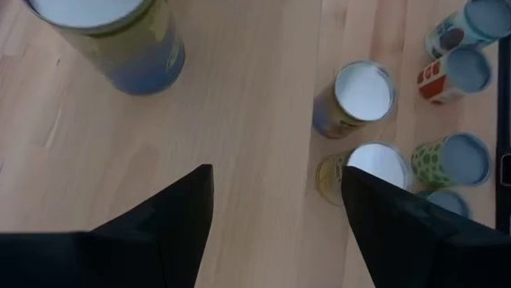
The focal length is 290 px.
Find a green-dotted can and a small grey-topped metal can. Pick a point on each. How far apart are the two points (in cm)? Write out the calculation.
Green-dotted can: at (450, 160), depth ≈ 34.1 cm
Small grey-topped metal can: at (484, 22), depth ≈ 35.5 cm
Gap in the image plane ≈ 17.7 cm
Depth gap = 35.5 - 34.1 = 1.4 cm
Total distance = sqrt(gap in the image plane^2 + depth gap^2) = sqrt(17.7^2 + 1.4^2) = 17.8 cm
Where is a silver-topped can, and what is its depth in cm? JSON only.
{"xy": [374, 157], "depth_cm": 28.9}
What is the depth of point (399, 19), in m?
0.44
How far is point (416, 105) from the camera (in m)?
0.41
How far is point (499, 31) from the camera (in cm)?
35.2
